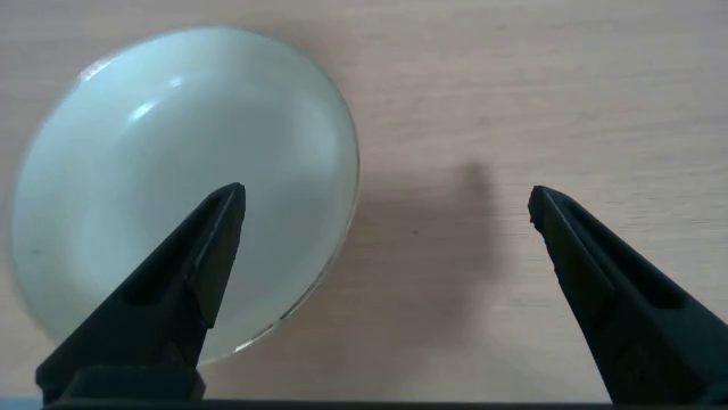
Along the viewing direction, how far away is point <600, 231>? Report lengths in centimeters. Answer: 9.4
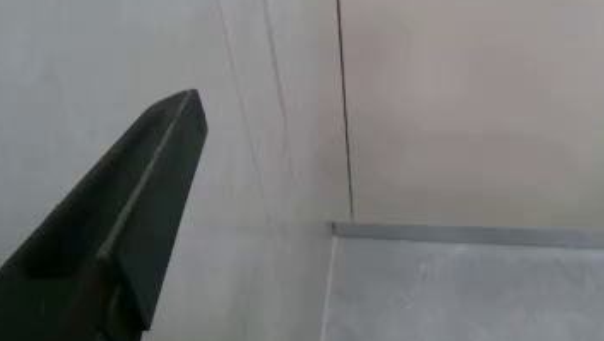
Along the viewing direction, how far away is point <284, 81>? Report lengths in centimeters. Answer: 50.2
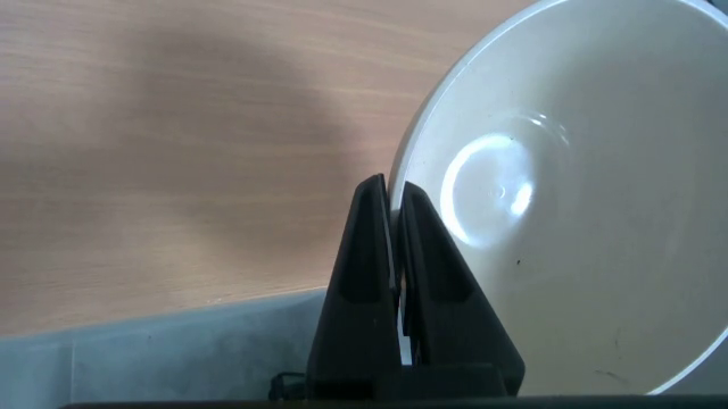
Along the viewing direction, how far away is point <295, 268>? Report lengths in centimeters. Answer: 24.2
